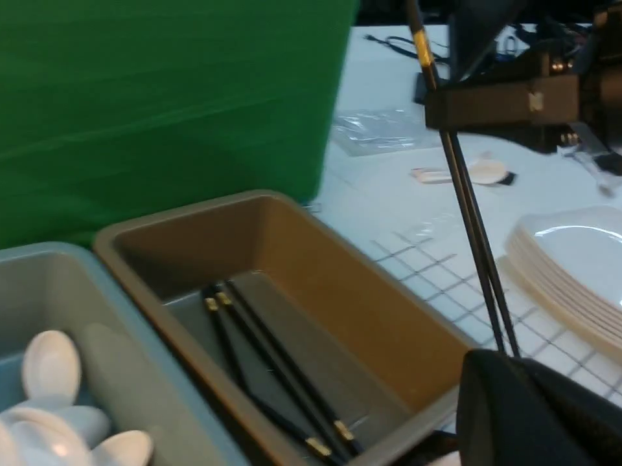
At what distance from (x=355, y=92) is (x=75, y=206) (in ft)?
2.59

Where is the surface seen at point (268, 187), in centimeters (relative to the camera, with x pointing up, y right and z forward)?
(5.0, -4.7, 64.0)

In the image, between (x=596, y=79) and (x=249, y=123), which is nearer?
(x=596, y=79)

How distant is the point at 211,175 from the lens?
1.864 ft

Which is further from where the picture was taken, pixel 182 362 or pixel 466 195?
pixel 182 362

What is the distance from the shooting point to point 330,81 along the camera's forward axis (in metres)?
0.62

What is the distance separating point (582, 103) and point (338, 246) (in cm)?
32.0

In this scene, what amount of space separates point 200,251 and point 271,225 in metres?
0.09

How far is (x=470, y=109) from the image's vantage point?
0.32 meters

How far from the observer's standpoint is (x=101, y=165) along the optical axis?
1.556 feet

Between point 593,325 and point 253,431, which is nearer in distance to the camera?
point 253,431

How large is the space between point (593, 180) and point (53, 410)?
38.89 inches

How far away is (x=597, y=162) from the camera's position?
1.16m

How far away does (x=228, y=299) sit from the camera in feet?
1.95

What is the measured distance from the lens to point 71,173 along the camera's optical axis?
0.46 meters

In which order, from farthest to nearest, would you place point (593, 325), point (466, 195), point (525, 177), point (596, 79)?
point (525, 177) > point (593, 325) > point (466, 195) > point (596, 79)

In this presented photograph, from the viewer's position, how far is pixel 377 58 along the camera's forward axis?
1378mm

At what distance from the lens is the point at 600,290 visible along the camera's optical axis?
2.192ft

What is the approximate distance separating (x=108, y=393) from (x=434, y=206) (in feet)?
1.86

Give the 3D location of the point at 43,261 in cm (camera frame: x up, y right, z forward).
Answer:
(-2.2, -21.0, 45.3)

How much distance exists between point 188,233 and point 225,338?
10.6 centimetres

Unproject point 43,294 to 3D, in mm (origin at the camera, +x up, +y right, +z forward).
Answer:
(-50, -216, 466)

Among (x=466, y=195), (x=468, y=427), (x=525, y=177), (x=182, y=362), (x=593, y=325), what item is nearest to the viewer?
(x=468, y=427)
